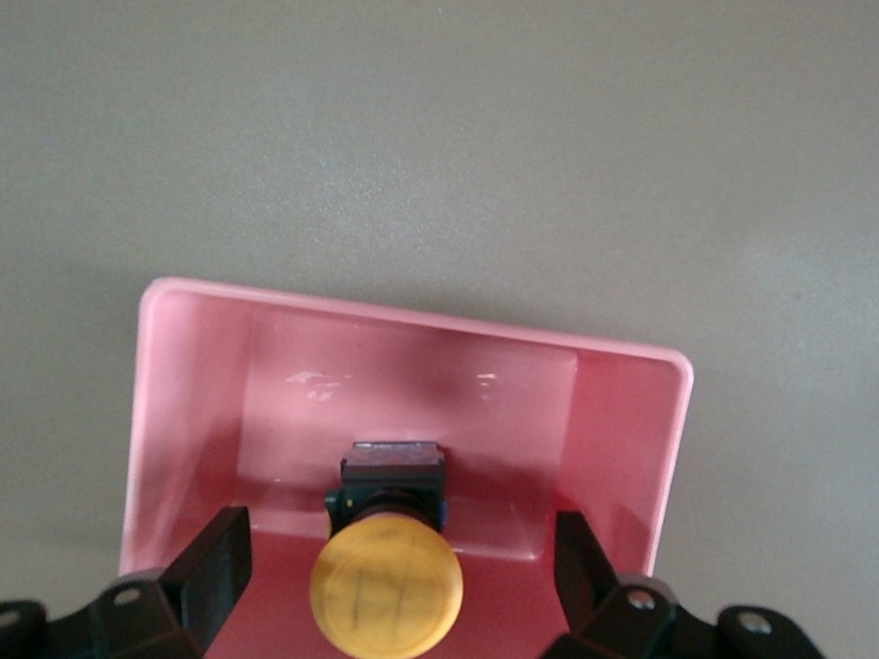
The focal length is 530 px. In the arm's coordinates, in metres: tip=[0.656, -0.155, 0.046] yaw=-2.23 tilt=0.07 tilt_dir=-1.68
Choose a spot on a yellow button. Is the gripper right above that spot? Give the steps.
Yellow button: pixel (386, 577)
Spot straight below the gripper: (407, 525)
Gap right in the image ≈ -0.006 m
Gap up in the image ≈ 0.002 m
Image right, in the arm's axes = (cos(yaw), sin(yaw)) = (cos(-2.23), sin(-2.23)) = (-0.612, -0.790)
Image up, in the arm's axes = (-sin(yaw), cos(yaw)) = (0.790, -0.612)
Move = gap right * image right + gap up * image up = -0.006 * (-0.612, -0.790) + 0.002 * (0.790, -0.612) = (0.005, 0.004) m
New position = tip + move = (0.656, -0.155) + (0.005, 0.004) = (0.661, -0.151) m
Length of the move = sqrt(0.005^2 + 0.004^2) = 0.006 m
Lined up (within 0.02 m)? 0.006 < 0.02, so yes
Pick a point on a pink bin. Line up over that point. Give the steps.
Pink bin: pixel (261, 383)
Spot straight below the gripper: (407, 525)
Gap right in the image ≈ -0.055 m
Gap up in the image ≈ 0.037 m
Image right, in the arm's axes = (cos(yaw), sin(yaw)) = (cos(-2.23), sin(-2.23)) = (-0.612, -0.790)
Image up, in the arm's axes = (-sin(yaw), cos(yaw)) = (0.790, -0.612)
Move = gap right * image right + gap up * image up = -0.055 * (-0.612, -0.790) + 0.037 * (0.790, -0.612) = (0.063, 0.021) m
New position = tip + move = (0.656, -0.155) + (0.063, 0.021) = (0.719, -0.134) m
Length of the move = sqrt(0.063^2 + 0.021^2) = 0.066 m
Already lined up (within 0.02 m)? 0.066 >= 0.02, so no
